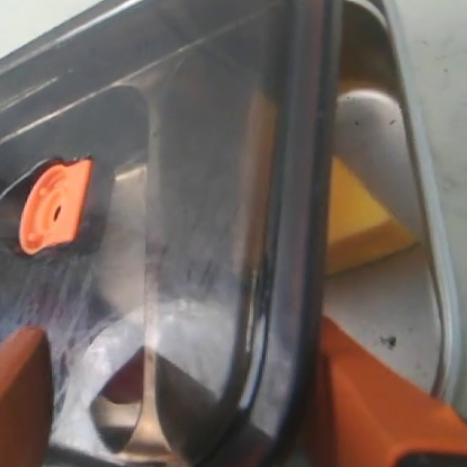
How far apart are the jaw tips and the box at 429,250 (cm)? Number only.
=> 9.9
How far apart are the jaw tips and the yellow cheese at 357,224 (cm)? Number only.
=> 7.9
How far apart are the jaw tips and the dark translucent lid at 150,170 (cm)? Number only.
=> 5.7
